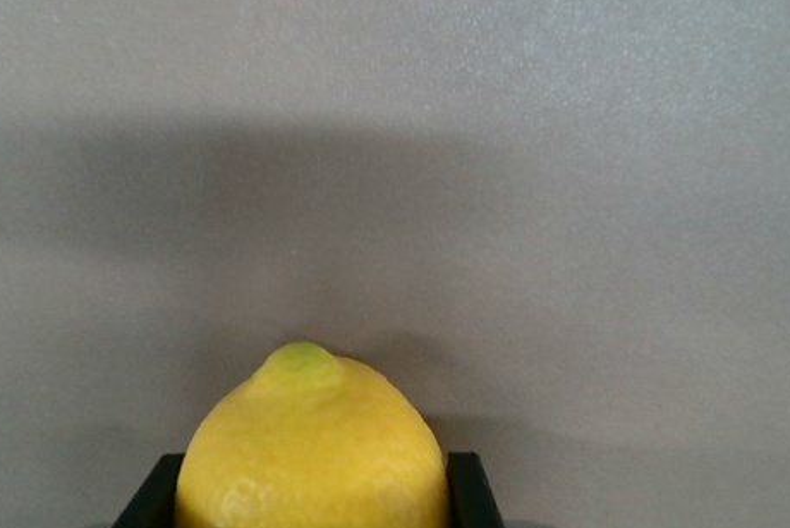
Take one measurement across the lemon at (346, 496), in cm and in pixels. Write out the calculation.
Actual span ≈ 5.6 cm
Endpoints: (177, 496), (447, 496)
Span in the image = 447 - 177 = 270 px
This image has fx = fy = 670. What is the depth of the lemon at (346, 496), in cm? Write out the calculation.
Depth = focal length * actual span / span in the image = 670 * 5.6 / 270 = 13.9 cm
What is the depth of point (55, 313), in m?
0.178
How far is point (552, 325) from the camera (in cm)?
16.9
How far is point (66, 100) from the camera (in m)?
0.167
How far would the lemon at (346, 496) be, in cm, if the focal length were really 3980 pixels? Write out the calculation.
Depth = focal length * actual span / span in the image = 3980 * 5.6 / 270 = 82.5 cm
